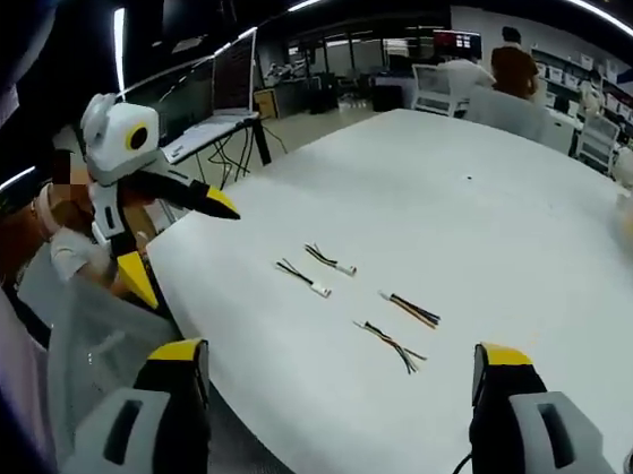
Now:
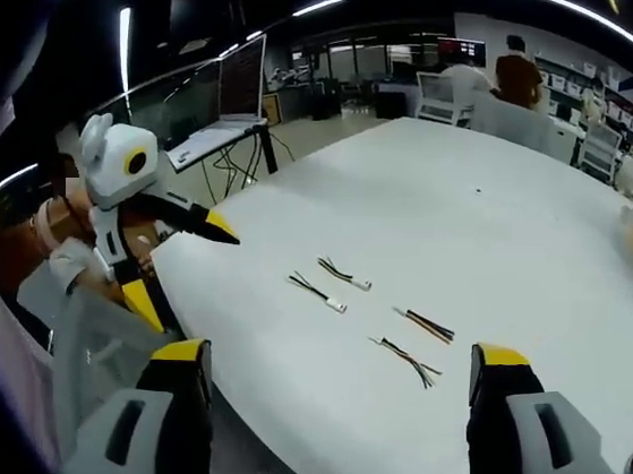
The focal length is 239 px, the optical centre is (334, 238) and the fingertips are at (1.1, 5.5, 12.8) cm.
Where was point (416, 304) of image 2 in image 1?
[401, 288]
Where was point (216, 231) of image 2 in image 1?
[217, 206]
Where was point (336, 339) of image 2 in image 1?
[320, 324]
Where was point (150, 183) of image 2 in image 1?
[150, 162]
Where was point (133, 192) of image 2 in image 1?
[133, 169]
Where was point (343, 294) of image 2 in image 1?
[328, 279]
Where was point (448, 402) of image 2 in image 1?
[434, 389]
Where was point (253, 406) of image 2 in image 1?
[250, 399]
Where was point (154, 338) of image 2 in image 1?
[149, 324]
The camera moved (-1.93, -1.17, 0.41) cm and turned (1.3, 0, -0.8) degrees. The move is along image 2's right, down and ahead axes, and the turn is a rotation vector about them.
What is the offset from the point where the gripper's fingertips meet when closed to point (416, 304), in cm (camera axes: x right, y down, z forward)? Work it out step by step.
Same point in image 1: (401, 288)
Lens distortion: too large to triangulate
Estimated depth ≈ 27.9 cm
Right of the camera ≈ 10.2 cm
Down from the camera ≈ 8.3 cm
From the fingertips = (right, down, depth) - fingertips = (10.2, 8.3, 27.9) - (1.1, 5.5, 12.8) = (9.1, 2.8, 15.1) cm
Between the fingers? no
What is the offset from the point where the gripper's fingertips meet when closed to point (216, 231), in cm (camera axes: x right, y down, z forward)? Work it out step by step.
Same point in image 1: (217, 206)
Lens distortion: too large to triangulate
Estimated depth ≈ 24.3 cm
Right of the camera ≈ -13.2 cm
Down from the camera ≈ -0.8 cm
From the fingertips = (right, down, depth) - fingertips = (-13.2, -0.8, 24.3) - (1.1, 5.5, 12.8) = (-14.3, -6.3, 11.5) cm
Between the fingers? no
